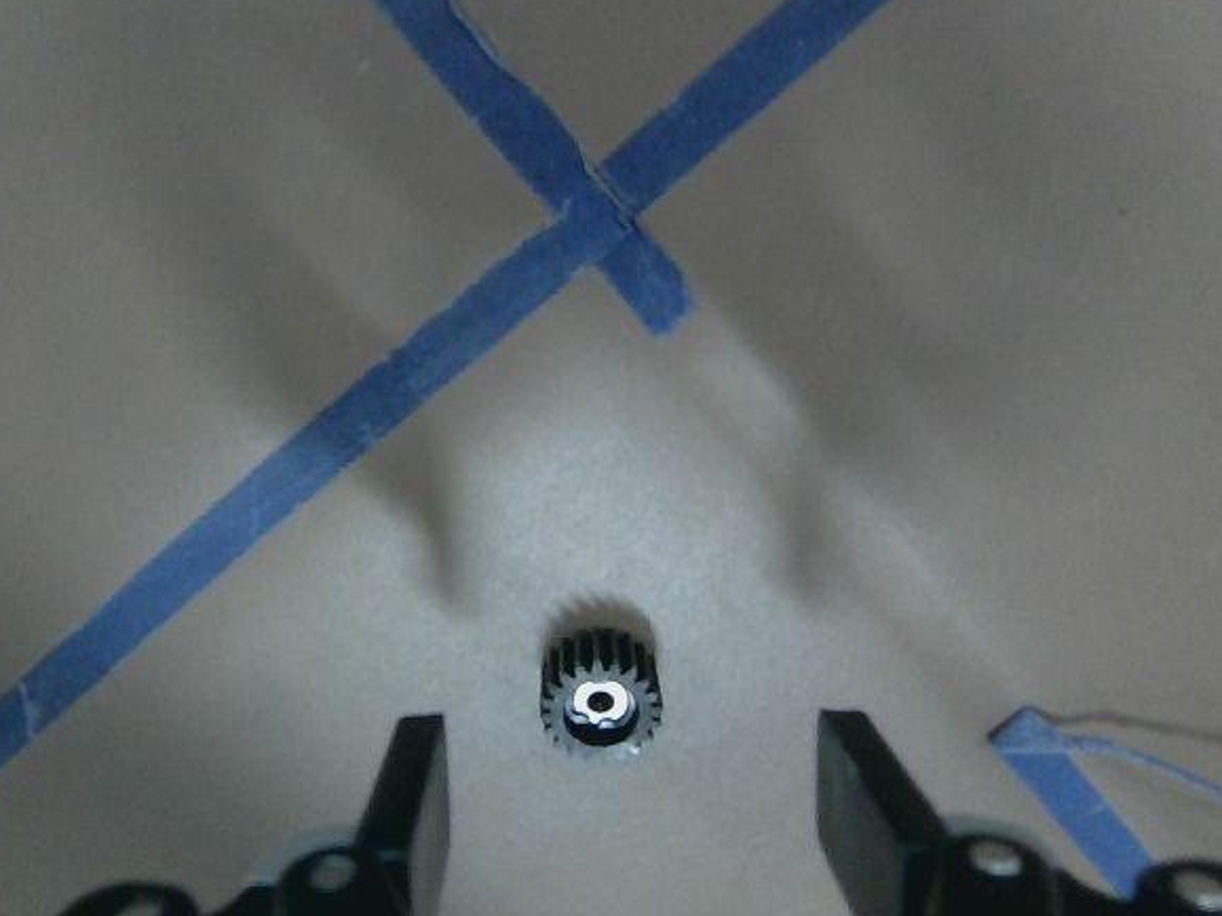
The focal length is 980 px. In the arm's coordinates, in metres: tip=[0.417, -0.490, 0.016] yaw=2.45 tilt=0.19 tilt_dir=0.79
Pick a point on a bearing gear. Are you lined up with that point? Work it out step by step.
Bearing gear: pixel (604, 697)
Going straight down, the gripper lands at: (627, 714)
Error right in the picture ≈ -0.005 m
Error up in the picture ≈ 0.003 m
Picture right, in the arm's axes = (cos(yaw), sin(yaw)) = (cos(2.45), sin(2.45)) = (-0.770, 0.638)
Picture up, in the arm's axes = (-sin(yaw), cos(yaw)) = (-0.638, -0.770)
Move = error right × picture right + error up × picture up = -0.005 × (-0.770, 0.638) + 0.003 × (-0.638, -0.770) = (0.002, -0.005) m
New position = tip + move = (0.417, -0.490) + (0.002, -0.005) = (0.419, -0.495) m
Distance to move = √(0.002² + (-0.005)²) = 0.005 m
Lined up (within 0.02 m)? 0.005 < 0.02, so yes
